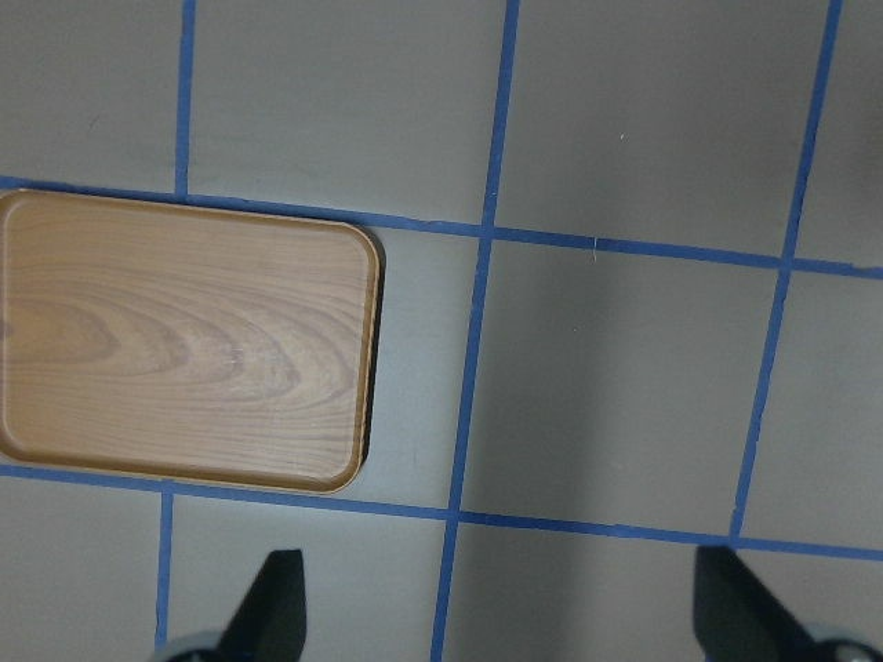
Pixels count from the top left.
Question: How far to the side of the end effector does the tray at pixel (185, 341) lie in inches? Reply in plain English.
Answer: For the tray at pixel (185, 341): 8.8 in left.

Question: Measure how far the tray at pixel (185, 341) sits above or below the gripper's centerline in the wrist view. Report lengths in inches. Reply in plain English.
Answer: Around 0.5 in up, I think.

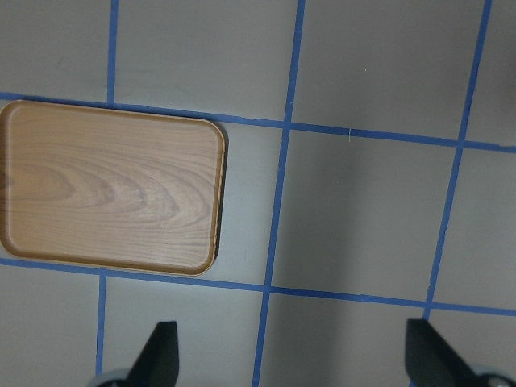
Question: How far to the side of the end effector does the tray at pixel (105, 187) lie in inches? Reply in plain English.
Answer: For the tray at pixel (105, 187): 9.1 in left.

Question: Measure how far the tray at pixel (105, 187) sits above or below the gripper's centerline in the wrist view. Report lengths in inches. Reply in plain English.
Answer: Around 1.1 in up, I think.

